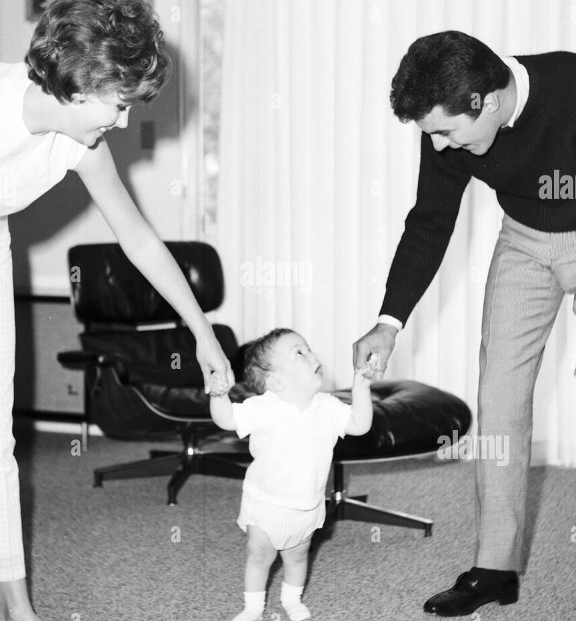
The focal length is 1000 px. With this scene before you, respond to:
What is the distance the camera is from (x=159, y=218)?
3963mm

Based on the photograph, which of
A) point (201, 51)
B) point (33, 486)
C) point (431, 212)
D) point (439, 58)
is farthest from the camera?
point (201, 51)

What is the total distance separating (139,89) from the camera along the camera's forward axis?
163 centimetres

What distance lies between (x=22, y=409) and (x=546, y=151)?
243 cm

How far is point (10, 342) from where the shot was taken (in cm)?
179

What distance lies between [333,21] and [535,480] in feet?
5.64

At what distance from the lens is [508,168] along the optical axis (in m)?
2.06

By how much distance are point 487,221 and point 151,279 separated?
174cm

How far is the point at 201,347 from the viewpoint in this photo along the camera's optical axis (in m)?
1.91

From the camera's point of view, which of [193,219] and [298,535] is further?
[193,219]

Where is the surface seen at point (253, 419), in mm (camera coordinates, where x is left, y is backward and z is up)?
(70, -2026, -221)

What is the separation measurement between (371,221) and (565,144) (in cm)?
149

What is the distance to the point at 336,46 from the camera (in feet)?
11.3

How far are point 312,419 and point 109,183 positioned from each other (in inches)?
24.9

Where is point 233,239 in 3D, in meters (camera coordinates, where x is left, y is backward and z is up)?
(0.20, -3.68, 0.26)

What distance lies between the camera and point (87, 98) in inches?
64.3

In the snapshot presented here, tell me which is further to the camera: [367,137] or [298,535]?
[367,137]

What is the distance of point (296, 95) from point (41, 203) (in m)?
1.66

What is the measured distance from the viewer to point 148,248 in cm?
188

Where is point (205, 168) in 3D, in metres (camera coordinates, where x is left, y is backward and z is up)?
(0.32, -3.86, 0.55)

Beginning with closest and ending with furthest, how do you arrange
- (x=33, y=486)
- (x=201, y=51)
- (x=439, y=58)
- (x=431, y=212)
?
1. (x=439, y=58)
2. (x=431, y=212)
3. (x=33, y=486)
4. (x=201, y=51)

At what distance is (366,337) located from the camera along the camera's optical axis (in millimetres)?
2090
